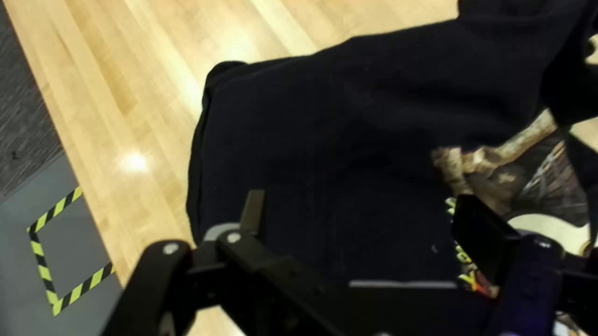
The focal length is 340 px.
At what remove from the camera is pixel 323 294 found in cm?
8.2

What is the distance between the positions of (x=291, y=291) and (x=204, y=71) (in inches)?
14.03

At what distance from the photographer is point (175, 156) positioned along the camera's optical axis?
1.279 ft

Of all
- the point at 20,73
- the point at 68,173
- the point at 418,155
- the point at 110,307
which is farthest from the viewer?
the point at 20,73

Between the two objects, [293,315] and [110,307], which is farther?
[110,307]

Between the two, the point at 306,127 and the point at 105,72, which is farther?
the point at 105,72

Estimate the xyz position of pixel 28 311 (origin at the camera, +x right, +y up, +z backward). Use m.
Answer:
(-1.265, -0.672, -1.603)

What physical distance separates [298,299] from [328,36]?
320 millimetres

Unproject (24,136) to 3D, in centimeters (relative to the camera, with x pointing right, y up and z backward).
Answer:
(-143.7, 16.2, -179.3)

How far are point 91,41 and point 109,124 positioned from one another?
0.402ft

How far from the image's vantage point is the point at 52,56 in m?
0.469

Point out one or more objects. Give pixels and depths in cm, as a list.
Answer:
- black cloth [327,130]: 28.2 cm

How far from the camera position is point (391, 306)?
0.279 ft

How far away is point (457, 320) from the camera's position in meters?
0.083

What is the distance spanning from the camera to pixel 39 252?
1.638 meters

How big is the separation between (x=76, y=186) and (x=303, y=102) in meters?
1.718

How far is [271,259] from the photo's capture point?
9.7 cm

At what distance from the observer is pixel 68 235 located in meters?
1.596
